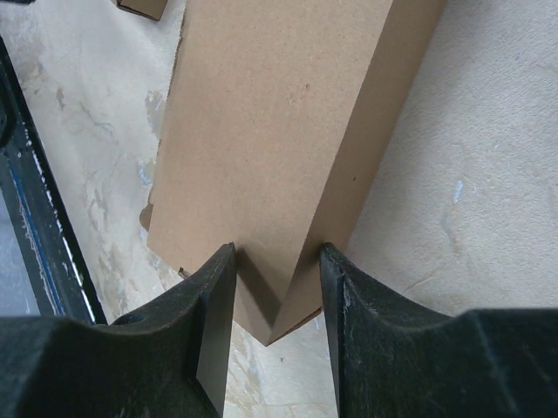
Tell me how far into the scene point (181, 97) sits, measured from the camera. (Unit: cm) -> Approx. 15.9cm.
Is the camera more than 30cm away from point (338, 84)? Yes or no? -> No.
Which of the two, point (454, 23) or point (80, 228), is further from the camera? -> Point (80, 228).
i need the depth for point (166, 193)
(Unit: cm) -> Approx. 17.1cm.
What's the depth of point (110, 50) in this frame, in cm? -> Approx. 28.4cm.
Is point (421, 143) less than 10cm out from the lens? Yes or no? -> No.
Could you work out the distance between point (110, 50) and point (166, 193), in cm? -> Approx. 19.1cm.
